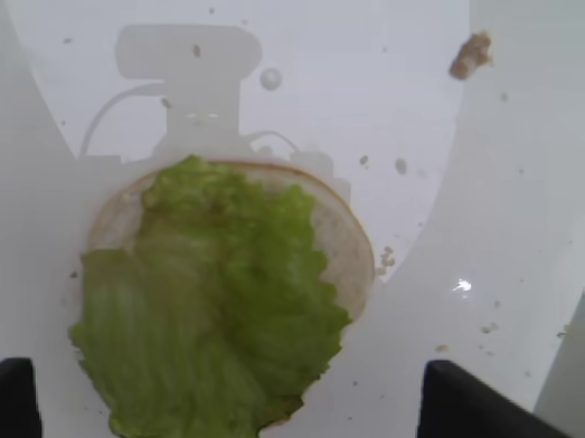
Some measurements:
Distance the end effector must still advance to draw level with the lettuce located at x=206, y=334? 3.9cm more.
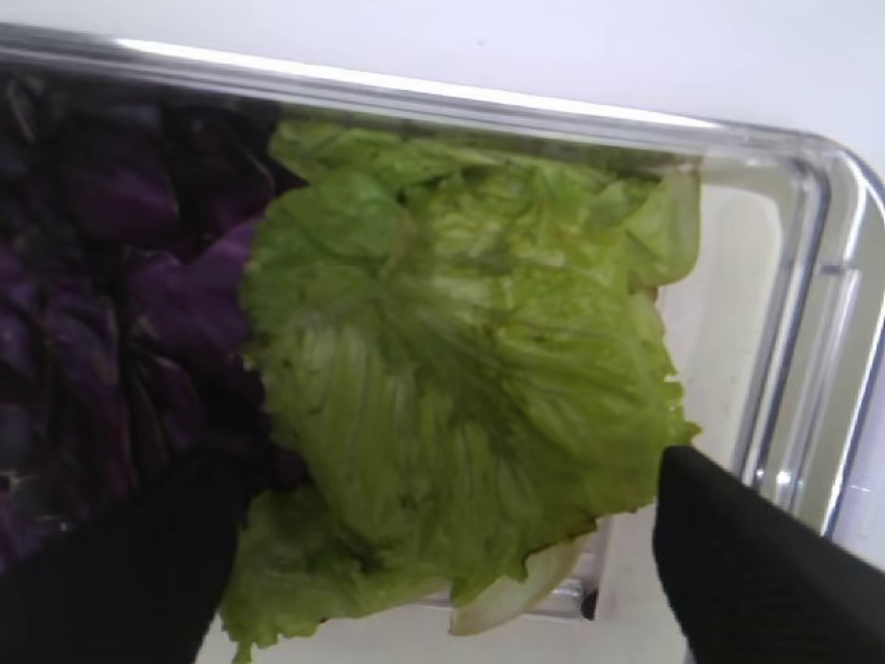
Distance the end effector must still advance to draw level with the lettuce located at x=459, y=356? 2.8cm more.
